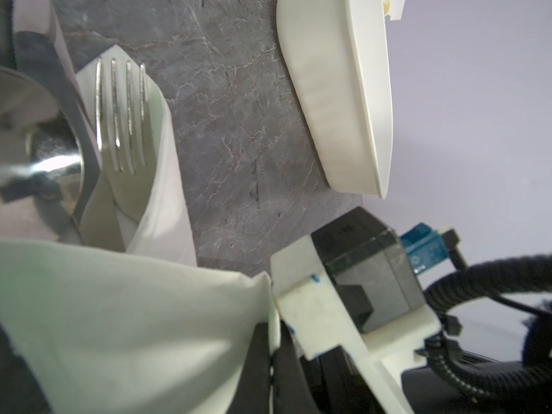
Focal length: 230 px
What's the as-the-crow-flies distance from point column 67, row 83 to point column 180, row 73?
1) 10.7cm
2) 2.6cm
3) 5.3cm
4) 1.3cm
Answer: 3) 5.3cm
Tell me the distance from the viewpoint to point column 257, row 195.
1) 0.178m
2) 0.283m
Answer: 1) 0.178m
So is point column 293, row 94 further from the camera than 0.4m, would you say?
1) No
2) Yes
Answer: 1) No
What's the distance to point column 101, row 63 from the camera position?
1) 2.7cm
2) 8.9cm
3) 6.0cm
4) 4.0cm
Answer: 2) 8.9cm
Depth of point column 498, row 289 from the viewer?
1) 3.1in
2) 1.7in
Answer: 1) 3.1in
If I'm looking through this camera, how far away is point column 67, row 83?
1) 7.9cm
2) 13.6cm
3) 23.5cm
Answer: 1) 7.9cm
